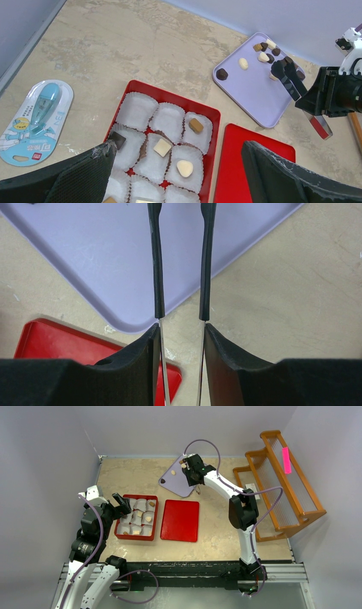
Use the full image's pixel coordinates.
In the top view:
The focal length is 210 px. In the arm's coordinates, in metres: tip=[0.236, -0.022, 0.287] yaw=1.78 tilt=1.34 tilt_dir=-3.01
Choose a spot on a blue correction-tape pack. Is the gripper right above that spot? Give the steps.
Blue correction-tape pack: at (33, 120)
Where the gripper would land: (140, 190)
Offset right in the image ≈ -0.195 m
Offset up in the image ≈ 0.104 m
Image right, in the arm's axes = (cos(yaw), sin(yaw)) = (cos(1.78), sin(1.78)) = (-0.208, 0.978)
Image up, in the arm's axes = (-sin(yaw), cos(yaw)) = (-0.978, -0.208)
Move = offset right · image right + offset up · image up = -0.195 · (-0.208, 0.978) + 0.104 · (-0.978, -0.208) = (-0.061, -0.212) m
Goal = tip + move = (0.236, -0.022) + (-0.061, -0.212) = (0.175, -0.234) m
Distance to move = √((-0.061)² + (-0.212)²) = 0.221 m
Lined up (within 0.02 m)? 0.221 ≥ 0.02, so no
